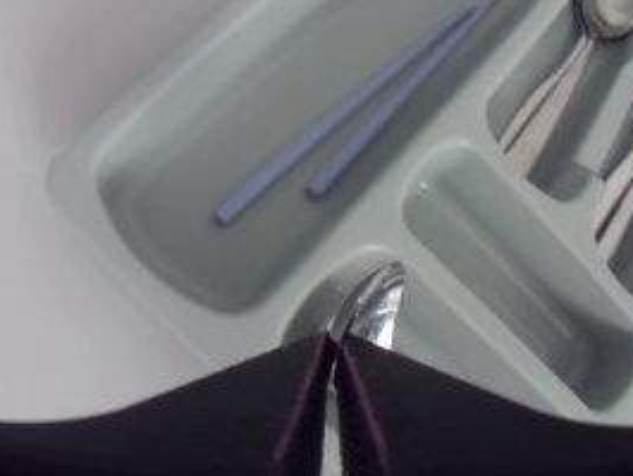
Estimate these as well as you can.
What is the distance between the camera and the surface at <91, 343>? I need it in cm. Round it.
18 cm
How much depth separates the surface at <8, 407> from the surface at <586, 171>? I need it in cm. Round it.
4 cm
which is deeper the surface at <134, 63> or the surface at <65, 359>
The surface at <134, 63>
